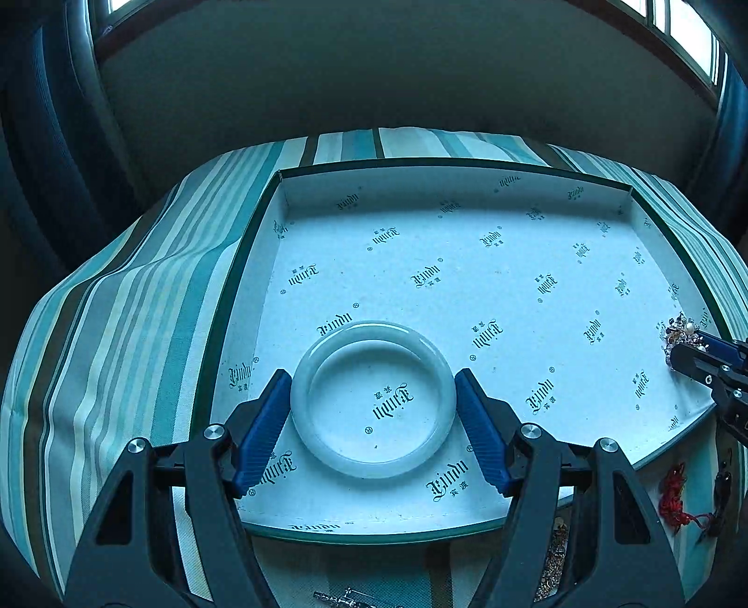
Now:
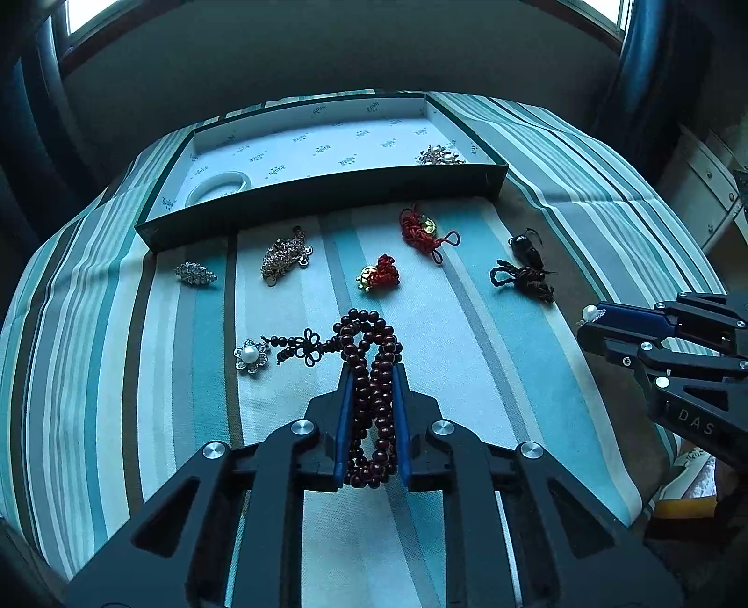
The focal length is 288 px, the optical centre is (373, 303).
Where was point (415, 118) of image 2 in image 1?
[617, 221]
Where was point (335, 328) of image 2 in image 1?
out of view
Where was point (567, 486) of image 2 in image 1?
on the gripper
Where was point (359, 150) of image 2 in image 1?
[597, 300]
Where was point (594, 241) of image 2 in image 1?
out of view
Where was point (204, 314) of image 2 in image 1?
out of view
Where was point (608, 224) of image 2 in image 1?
out of view
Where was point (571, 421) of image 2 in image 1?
out of view
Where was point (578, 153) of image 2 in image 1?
[729, 275]
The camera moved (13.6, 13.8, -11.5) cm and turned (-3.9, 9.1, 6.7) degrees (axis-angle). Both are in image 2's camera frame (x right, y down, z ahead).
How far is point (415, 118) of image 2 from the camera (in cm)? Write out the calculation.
Match in image 1: (617, 221)
Lens distortion: too large to triangulate
Estimated depth ≈ 34.1 cm
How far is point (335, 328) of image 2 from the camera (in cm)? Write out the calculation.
Match in image 1: out of view, so can't triangulate
Estimated depth ≈ 13.2 cm
